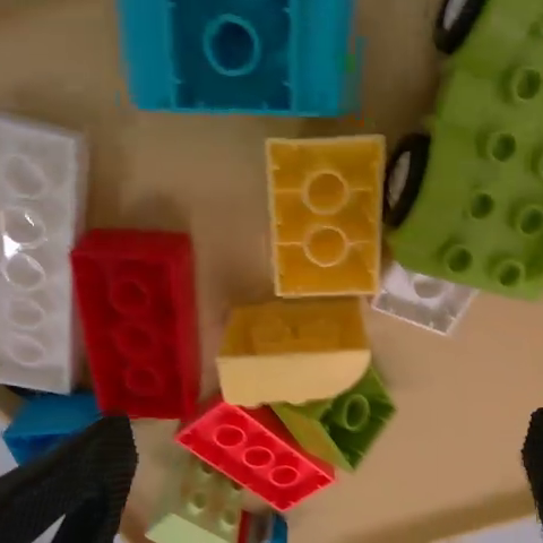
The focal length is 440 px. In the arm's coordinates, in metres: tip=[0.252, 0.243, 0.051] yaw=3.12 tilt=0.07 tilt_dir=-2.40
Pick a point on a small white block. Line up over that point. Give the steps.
Small white block: at (423, 298)
Going straight down, the gripper lands at: (319, 287)
Error right in the picture ≈ 0.036 m
Error up in the picture ≈ -0.001 m
Picture right, in the arm's axes = (cos(yaw), sin(yaw)) = (cos(3.12), sin(3.12)) = (-1.000, 0.022)
Picture up, in the arm's axes = (-sin(yaw), cos(yaw)) = (-0.022, -1.000)
Move = error right × picture right + error up × picture up = 0.036 × (-1.000, 0.022) + (-0.001) × (-0.022, -1.000) = (-0.036, 0.002) m
Goal = tip + move = (0.252, 0.243) + (-0.036, 0.002) = (0.216, 0.245) m
Distance to move = √((-0.036)² + 0.002²) = 0.036 m
Lined up before moving (within 0.02 m)? 0.036 ≥ 0.02, so no
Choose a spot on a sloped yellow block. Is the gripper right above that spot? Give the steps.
Sloped yellow block: at (295, 354)
Going straight down, the gripper lands at: (319, 287)
Error right in the picture ≈ -0.009 m
Error up in the picture ≈ -0.011 m
Picture right, in the arm's axes = (cos(yaw), sin(yaw)) = (cos(3.12), sin(3.12)) = (-1.000, 0.022)
Picture up, in the arm's axes = (-sin(yaw), cos(yaw)) = (-0.022, -1.000)
Move = error right × picture right + error up × picture up = -0.009 × (-1.000, 0.022) + (-0.011) × (-0.022, -1.000) = (0.009, 0.011) m
Goal = tip + move = (0.252, 0.243) + (0.009, 0.011) = (0.261, 0.254) m
Distance to move = √(0.009² + 0.011²) = 0.014 m
Lined up (within 0.02 m)? 0.014 < 0.02, so yes
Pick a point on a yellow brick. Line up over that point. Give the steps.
Yellow brick: at (326, 252)
Going straight down, the gripper lands at: (319, 287)
Error right in the picture ≈ 0.002 m
Error up in the picture ≈ 0.021 m
Picture right, in the arm's axes = (cos(yaw), sin(yaw)) = (cos(3.12), sin(3.12)) = (-1.000, 0.022)
Picture up, in the arm's axes = (-sin(yaw), cos(yaw)) = (-0.022, -1.000)
Move = error right × picture right + error up × picture up = 0.002 × (-1.000, 0.022) + 0.021 × (-0.022, -1.000) = (-0.002, -0.021) m
Goal = tip + move = (0.252, 0.243) + (-0.002, -0.021) = (0.250, 0.222) m
Distance to move = √((-0.002)² + (-0.021)²) = 0.021 m
Lined up before moving (within 0.02 m)? 0.021 ≥ 0.02, so no
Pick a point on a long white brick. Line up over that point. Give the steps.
Long white brick: at (19, 250)
Going straight down, the gripper lands at: (319, 287)
Error right in the picture ≈ -0.097 m
Error up in the picture ≈ 0.021 m
Picture right, in the arm's axes = (cos(yaw), sin(yaw)) = (cos(3.12), sin(3.12)) = (-1.000, 0.022)
Picture up, in the arm's axes = (-sin(yaw), cos(yaw)) = (-0.022, -1.000)
Move = error right × picture right + error up × picture up = -0.097 × (-1.000, 0.022) + 0.021 × (-0.022, -1.000) = (0.097, -0.023) m
Goal = tip + move = (0.252, 0.243) + (0.097, -0.023) = (0.349, 0.220) m
Distance to move = √(0.097² + (-0.023)²) = 0.100 m
Lined up before moving (within 0.02 m)? 0.100 ≥ 0.02, so no
